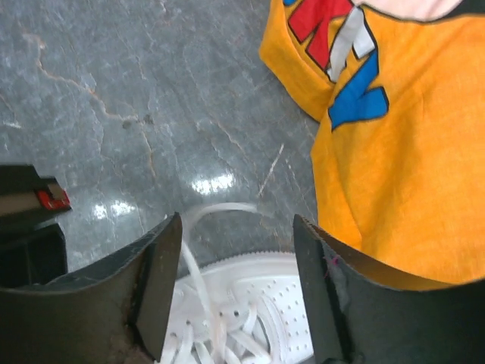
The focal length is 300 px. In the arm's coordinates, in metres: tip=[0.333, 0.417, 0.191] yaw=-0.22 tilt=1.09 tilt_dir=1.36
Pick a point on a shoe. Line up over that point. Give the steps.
Shoe: pixel (238, 309)
Where the gripper would land: (240, 238)
Gap right in the image ~ -0.002 m
Gap up in the image ~ -0.060 m
Image right, in the arm's axes = (cos(yaw), sin(yaw)) = (cos(-0.22), sin(-0.22)) = (0.976, -0.218)
Image up, in the arm's axes = (-sin(yaw), cos(yaw)) = (0.218, 0.976)
Move = gap right * image right + gap up * image up = -0.002 * (0.976, -0.218) + (-0.060) * (0.218, 0.976) = (-0.015, -0.058) m
Goal = tip + move = (0.333, 0.417) + (-0.015, -0.058) = (0.318, 0.359) m
Length of the move = sqrt((-0.015)**2 + (-0.058)**2) = 0.060 m
Lined up before moving (within 0.02 m)? 0.060 >= 0.02, so no
